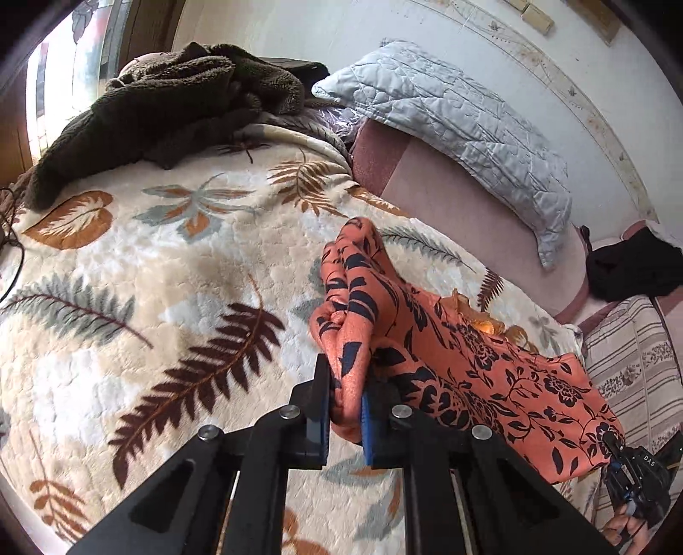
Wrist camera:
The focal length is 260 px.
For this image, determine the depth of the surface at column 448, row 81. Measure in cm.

38.2 cm

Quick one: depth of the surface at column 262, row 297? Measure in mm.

261 mm

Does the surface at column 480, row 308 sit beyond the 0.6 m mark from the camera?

no

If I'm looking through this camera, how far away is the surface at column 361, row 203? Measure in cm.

44.6 cm

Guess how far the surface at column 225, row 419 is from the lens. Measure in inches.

7.1 in

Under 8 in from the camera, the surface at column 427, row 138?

no

